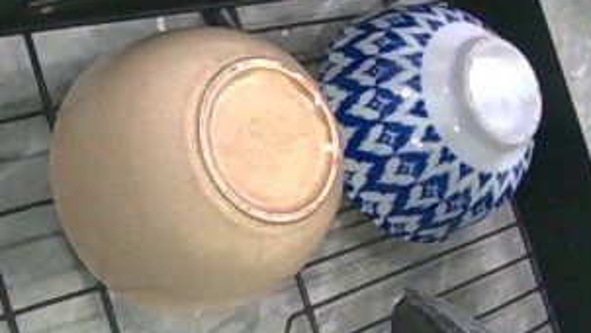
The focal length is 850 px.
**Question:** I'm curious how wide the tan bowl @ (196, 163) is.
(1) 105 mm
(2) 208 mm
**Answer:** (1) 105 mm

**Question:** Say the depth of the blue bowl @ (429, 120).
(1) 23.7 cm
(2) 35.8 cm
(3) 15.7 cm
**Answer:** (2) 35.8 cm

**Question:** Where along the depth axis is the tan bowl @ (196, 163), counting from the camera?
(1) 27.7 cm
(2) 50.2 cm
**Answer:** (1) 27.7 cm

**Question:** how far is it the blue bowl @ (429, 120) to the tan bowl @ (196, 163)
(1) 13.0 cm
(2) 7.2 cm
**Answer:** (1) 13.0 cm

